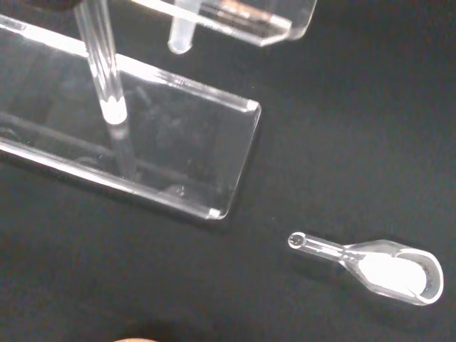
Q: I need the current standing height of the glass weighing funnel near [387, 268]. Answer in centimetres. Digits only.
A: 1.7
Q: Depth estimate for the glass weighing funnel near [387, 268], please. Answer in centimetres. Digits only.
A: 30.3
